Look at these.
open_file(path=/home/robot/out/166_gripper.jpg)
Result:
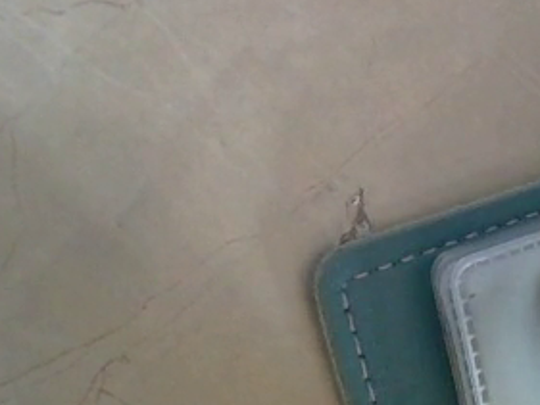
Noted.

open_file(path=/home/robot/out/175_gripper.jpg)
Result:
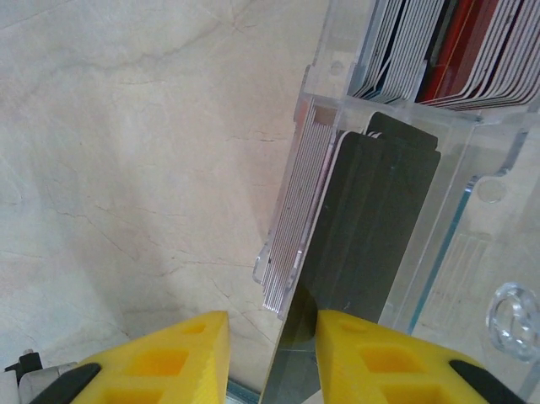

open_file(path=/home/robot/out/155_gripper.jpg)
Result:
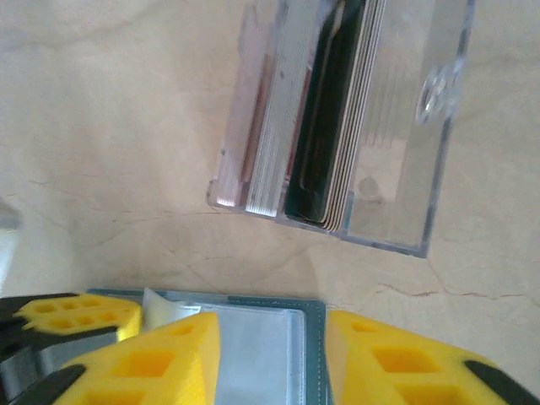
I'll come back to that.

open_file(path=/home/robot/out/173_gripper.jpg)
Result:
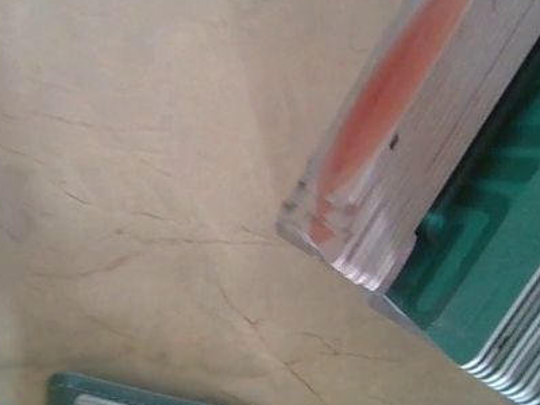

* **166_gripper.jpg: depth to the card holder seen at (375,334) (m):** 0.088
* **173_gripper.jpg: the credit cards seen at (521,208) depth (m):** 0.077
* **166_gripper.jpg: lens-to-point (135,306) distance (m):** 0.082
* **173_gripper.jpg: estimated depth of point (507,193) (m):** 0.083
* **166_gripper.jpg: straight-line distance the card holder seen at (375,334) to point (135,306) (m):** 0.027
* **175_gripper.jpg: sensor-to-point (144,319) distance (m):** 0.260
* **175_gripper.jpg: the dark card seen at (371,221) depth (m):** 0.093
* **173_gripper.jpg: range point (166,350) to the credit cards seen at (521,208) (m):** 0.111
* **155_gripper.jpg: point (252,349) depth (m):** 0.186
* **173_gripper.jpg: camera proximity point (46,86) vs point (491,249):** point (491,249)
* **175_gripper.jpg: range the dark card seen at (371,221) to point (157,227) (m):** 0.184
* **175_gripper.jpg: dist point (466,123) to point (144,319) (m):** 0.254
